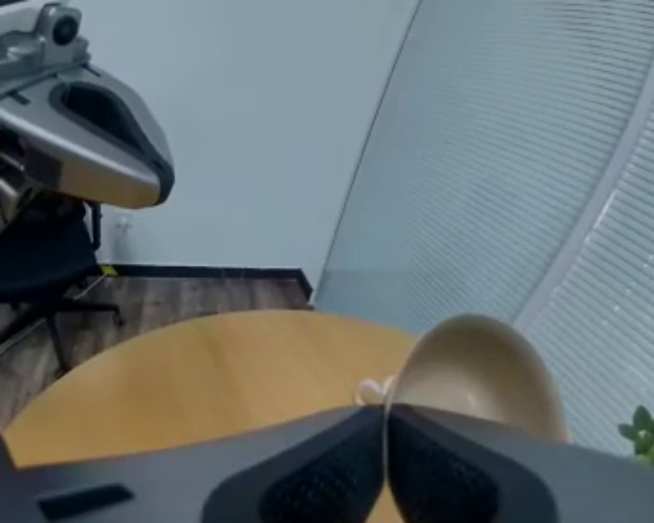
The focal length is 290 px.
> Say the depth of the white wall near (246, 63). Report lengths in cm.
114.5 cm
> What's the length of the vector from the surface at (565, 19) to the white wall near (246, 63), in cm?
123.0 cm
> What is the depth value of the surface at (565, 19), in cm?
48.3 cm
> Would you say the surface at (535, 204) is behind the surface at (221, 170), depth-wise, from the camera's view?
no
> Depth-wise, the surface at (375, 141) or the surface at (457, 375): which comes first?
the surface at (457, 375)
